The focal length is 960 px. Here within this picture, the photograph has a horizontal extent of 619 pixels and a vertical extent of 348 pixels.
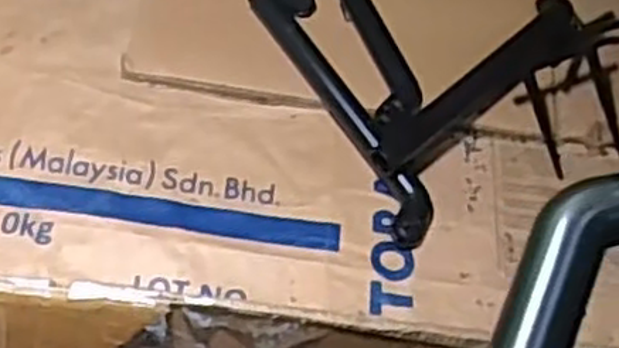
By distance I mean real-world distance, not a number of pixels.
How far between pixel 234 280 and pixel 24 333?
188 millimetres

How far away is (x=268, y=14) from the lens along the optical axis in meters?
0.789

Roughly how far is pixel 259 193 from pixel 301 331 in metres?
0.205

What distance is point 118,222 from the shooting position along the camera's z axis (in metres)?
0.700

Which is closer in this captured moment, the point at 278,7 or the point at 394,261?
the point at 394,261

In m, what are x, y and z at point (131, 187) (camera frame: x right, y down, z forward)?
(-0.136, 0.011, 0.726)

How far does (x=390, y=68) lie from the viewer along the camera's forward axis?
0.785 meters

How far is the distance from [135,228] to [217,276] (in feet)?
0.226

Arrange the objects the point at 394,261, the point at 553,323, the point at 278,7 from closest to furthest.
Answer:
the point at 553,323 < the point at 394,261 < the point at 278,7

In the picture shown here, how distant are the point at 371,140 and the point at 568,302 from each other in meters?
0.435

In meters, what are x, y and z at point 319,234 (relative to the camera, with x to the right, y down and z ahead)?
(0.007, 0.045, 0.729)

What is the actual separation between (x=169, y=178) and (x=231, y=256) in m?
0.083

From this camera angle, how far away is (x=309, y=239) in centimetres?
72.5

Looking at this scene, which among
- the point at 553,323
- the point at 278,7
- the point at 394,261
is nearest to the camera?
the point at 553,323

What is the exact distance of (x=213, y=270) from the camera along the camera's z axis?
2.285ft

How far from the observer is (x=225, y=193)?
0.738 m

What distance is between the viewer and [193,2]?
80.3 centimetres

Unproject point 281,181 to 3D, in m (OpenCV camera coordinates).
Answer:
(-0.022, 0.006, 0.749)

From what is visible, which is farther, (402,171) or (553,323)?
(402,171)

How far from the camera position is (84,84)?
2.504 feet

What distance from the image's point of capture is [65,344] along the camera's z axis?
0.557 meters

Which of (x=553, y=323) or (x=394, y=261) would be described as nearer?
(x=553, y=323)

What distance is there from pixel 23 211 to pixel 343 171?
0.248 meters
